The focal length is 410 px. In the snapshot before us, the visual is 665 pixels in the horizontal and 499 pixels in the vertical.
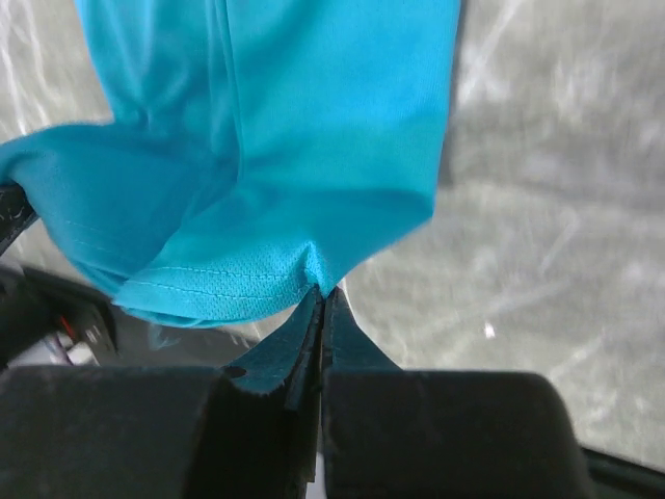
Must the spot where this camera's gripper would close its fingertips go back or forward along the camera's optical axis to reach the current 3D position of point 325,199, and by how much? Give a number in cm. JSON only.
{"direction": "forward", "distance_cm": 5.3}

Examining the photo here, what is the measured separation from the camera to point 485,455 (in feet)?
0.097

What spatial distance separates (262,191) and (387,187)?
67mm

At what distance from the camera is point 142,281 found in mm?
157

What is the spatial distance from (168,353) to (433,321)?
26.9 cm

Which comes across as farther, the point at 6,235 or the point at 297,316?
the point at 6,235

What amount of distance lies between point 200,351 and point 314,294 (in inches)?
10.71

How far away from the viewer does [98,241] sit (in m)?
0.183

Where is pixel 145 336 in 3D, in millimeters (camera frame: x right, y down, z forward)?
(-188, 86, 392)

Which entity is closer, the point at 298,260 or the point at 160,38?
the point at 298,260

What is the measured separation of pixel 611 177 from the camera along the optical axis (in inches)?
6.85

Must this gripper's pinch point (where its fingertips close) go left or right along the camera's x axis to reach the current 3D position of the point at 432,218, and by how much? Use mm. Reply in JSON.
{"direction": "right", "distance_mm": 54}

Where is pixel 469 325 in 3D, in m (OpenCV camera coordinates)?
(0.076, 0.047, 0.242)

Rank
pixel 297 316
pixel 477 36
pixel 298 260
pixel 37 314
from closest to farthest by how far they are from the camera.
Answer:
pixel 297 316
pixel 298 260
pixel 477 36
pixel 37 314

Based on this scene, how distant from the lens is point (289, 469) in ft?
0.214

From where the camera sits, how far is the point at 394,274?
0.803 feet

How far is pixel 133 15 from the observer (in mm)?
215

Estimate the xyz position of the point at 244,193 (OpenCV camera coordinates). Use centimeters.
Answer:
(-5.2, -2.9, 21.9)

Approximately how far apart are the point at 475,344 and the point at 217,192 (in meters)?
0.176

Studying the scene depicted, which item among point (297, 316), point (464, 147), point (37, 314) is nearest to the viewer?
point (297, 316)

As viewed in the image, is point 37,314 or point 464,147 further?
point 37,314

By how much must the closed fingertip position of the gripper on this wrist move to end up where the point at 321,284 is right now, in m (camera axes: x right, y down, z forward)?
(-0.001, -0.006, -0.009)

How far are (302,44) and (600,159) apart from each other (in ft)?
0.464

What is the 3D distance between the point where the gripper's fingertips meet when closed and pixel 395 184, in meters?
0.077

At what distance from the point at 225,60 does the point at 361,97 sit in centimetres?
7.3

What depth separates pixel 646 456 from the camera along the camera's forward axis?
0.792ft

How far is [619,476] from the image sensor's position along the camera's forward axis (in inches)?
10.07
